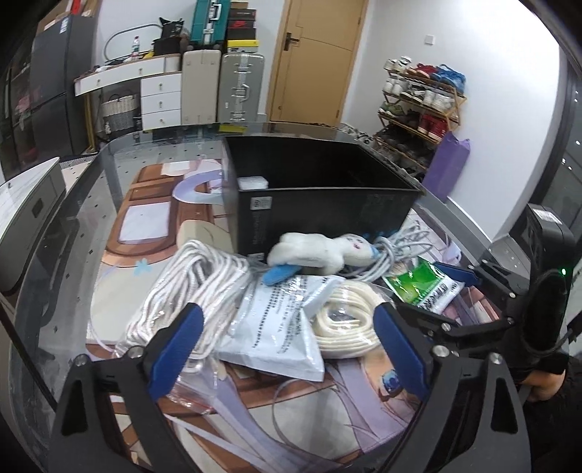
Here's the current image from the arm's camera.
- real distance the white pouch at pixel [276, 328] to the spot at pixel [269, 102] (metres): 2.458
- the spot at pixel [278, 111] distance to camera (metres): 2.147
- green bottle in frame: No
